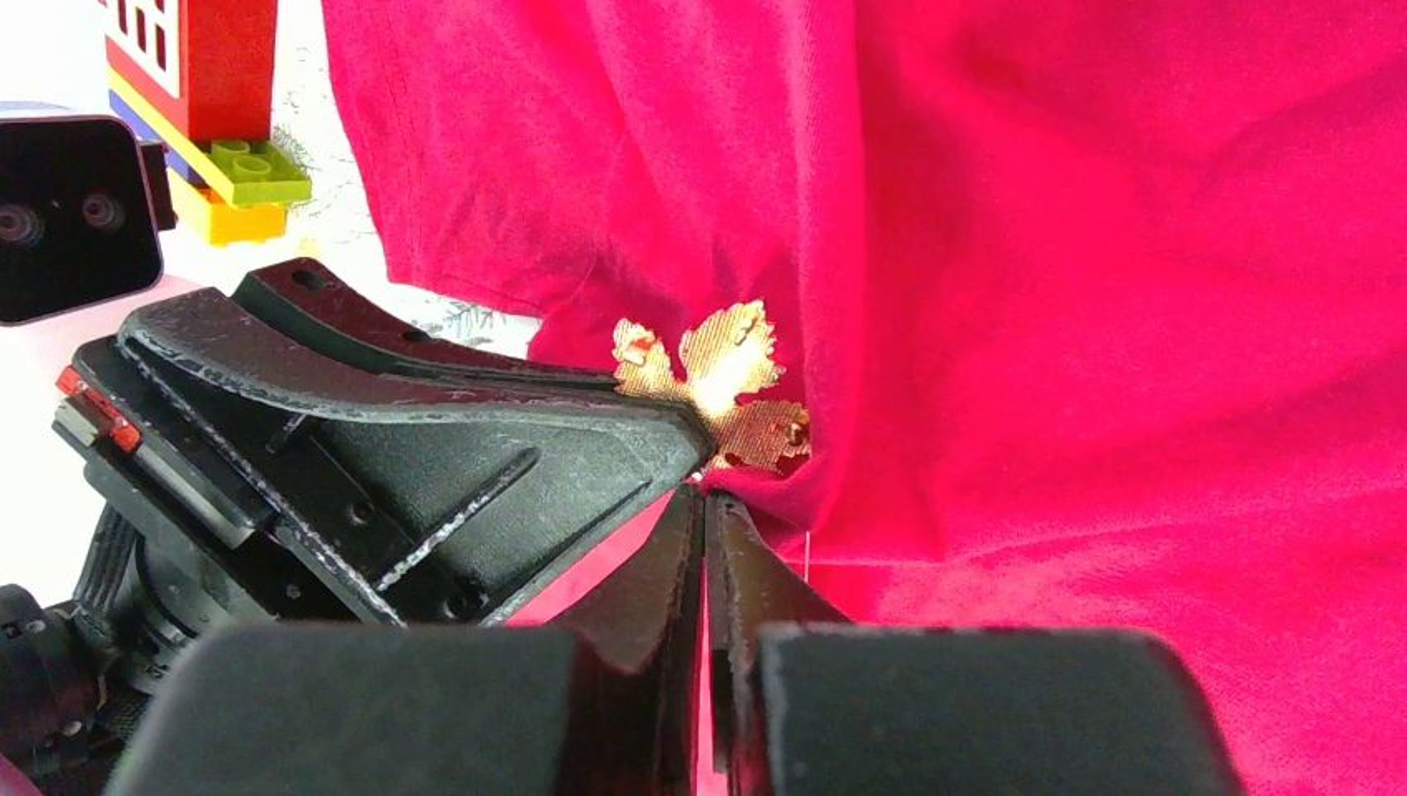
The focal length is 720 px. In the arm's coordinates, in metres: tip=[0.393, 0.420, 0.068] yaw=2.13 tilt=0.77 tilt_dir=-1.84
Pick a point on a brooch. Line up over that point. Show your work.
Brooch: at (714, 370)
Where the gripper would land: (814, 422)
Offset right in the picture ≈ -0.003 m
Offset up in the picture ≈ 0.023 m
Picture right, in the arm's axes = (cos(yaw), sin(yaw)) = (cos(2.13), sin(2.13)) = (-0.531, 0.848)
Picture up, in the arm's axes = (-sin(yaw), cos(yaw)) = (-0.848, -0.531)
Move = offset right × picture right + offset up × picture up = -0.003 × (-0.531, 0.848) + 0.023 × (-0.848, -0.531) = (-0.018, -0.015) m
Target = tip + move = (0.393, 0.420) + (-0.018, -0.015) = (0.375, 0.405) m
Length of the move = √((-0.018)² + (-0.015)²) = 0.023 m
Lined up before the move (within 0.02 m)? 0.023 ≥ 0.02, so no
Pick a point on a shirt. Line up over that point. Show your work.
Shirt: at (1062, 332)
Where the gripper would land: (814, 422)
Offset right in the picture ≈ 0.055 m
Offset up in the picture ≈ 0.030 m
Picture right, in the arm's axes = (cos(yaw), sin(yaw)) = (cos(2.13), sin(2.13)) = (-0.531, 0.848)
Picture up, in the arm's axes = (-sin(yaw), cos(yaw)) = (-0.848, -0.531)
Move = offset right × picture right + offset up × picture up = 0.055 × (-0.531, 0.848) + 0.030 × (-0.848, -0.531) = (-0.055, 0.031) m
Target = tip + move = (0.393, 0.420) + (-0.055, 0.031) = (0.338, 0.451) m
Length of the move = √((-0.055)² + 0.031²) = 0.063 m
Lined up before the move (within 0.02 m)? 0.063 ≥ 0.02, so no
